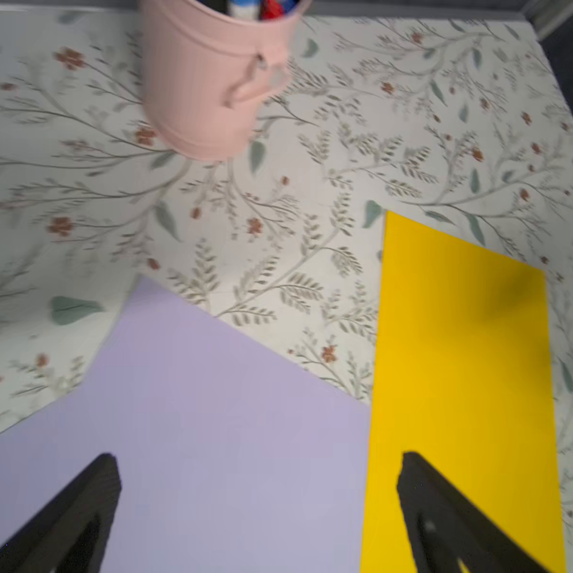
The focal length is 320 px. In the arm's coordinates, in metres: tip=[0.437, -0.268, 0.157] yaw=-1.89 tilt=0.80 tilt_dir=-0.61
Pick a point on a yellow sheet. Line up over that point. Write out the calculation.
Yellow sheet: pixel (462, 402)
Spot straight below the gripper: (199, 420)
Gap right in the image ≈ 0.232 m
Gap up in the image ≈ 0.006 m
Image right, in the arm's axes = (cos(yaw), sin(yaw)) = (cos(-1.89), sin(-1.89)) = (-0.314, -0.949)
Image up, in the arm's axes = (-sin(yaw), cos(yaw)) = (0.949, -0.314)
Move = gap right × image right + gap up × image up = 0.232 × (-0.314, -0.949) + 0.006 × (0.949, -0.314) = (-0.067, -0.222) m
Target = tip + move = (0.437, -0.268) + (-0.067, -0.222) = (0.370, -0.490) m
Length of the move = √((-0.067)² + (-0.222)²) = 0.232 m
Lined up to begin with (within 0.02 m)? 0.232 ≥ 0.02, so no
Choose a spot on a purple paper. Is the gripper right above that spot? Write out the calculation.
Purple paper: pixel (236, 440)
Spot straight below the gripper: (199, 420)
Gap right in the image ≈ 0.026 m
Gap up in the image ≈ -0.014 m
Image right, in the arm's axes = (cos(yaw), sin(yaw)) = (cos(-1.89), sin(-1.89)) = (-0.314, -0.949)
Image up, in the arm's axes = (-sin(yaw), cos(yaw)) = (0.949, -0.314)
Move = gap right × image right + gap up × image up = 0.026 × (-0.314, -0.949) + (-0.014) × (0.949, -0.314) = (-0.021, -0.020) m
Target = tip + move = (0.437, -0.268) + (-0.021, -0.020) = (0.416, -0.288) m
Length of the move = √((-0.021)² + (-0.020)²) = 0.029 m
Lined up (within 0.02 m)? 0.029 ≥ 0.02, so no
